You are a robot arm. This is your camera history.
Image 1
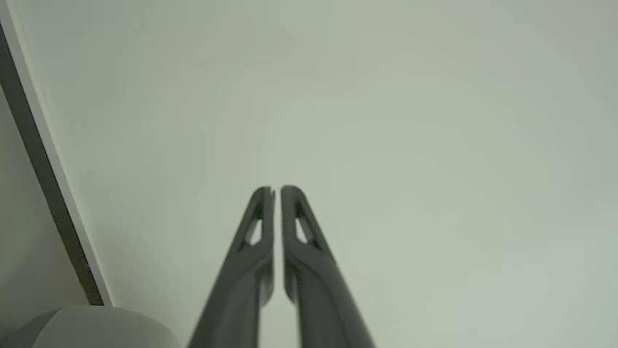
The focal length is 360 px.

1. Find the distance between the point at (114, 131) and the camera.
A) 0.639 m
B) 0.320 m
A
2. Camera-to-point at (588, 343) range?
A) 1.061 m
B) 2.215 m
A
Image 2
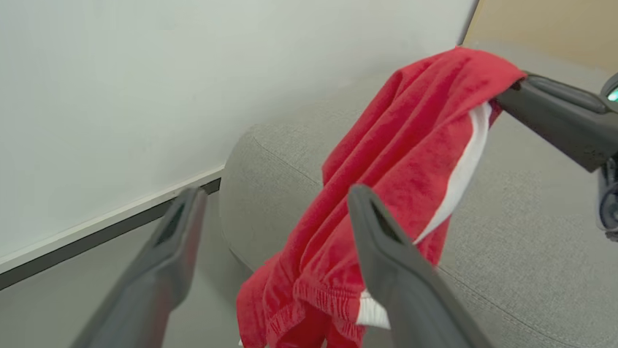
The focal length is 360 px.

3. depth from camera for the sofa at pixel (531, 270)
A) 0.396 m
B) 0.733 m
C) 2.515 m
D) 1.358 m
A
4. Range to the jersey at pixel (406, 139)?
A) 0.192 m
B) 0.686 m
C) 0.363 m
A
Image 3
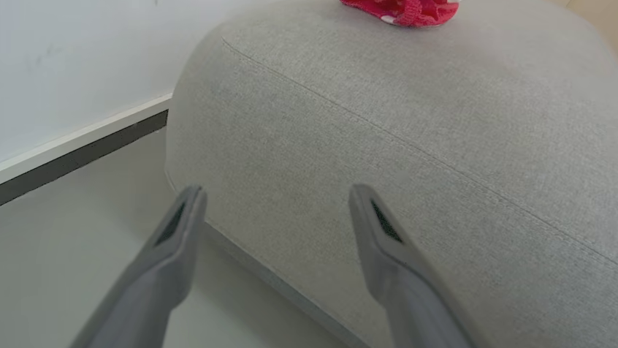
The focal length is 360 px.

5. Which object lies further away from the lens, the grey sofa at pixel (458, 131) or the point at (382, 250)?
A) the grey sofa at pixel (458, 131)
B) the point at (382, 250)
A
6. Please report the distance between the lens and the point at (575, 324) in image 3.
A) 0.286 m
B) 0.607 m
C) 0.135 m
A
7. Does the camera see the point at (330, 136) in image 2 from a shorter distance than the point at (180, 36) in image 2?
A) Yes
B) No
A
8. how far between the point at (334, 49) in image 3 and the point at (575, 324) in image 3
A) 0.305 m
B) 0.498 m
A
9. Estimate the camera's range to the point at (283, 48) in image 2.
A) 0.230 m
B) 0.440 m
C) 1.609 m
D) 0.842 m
D
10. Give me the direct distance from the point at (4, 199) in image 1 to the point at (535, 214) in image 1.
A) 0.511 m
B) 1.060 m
B
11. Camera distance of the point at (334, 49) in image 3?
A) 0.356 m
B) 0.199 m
A
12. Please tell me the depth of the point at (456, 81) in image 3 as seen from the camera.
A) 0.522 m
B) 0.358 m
B
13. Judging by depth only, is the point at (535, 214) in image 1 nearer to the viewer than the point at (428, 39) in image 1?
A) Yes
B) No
B
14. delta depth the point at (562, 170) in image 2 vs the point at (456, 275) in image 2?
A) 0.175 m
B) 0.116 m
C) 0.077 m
B
